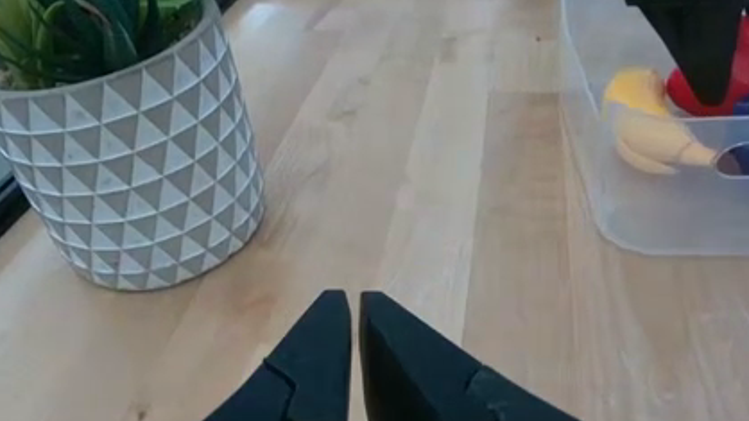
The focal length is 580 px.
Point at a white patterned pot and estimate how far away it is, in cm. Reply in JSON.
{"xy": [126, 144], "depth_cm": 27.1}
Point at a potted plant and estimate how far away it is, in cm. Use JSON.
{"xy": [103, 79], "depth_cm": 25.1}
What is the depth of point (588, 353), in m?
0.25
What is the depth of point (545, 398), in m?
0.24
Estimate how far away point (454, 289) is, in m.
0.30
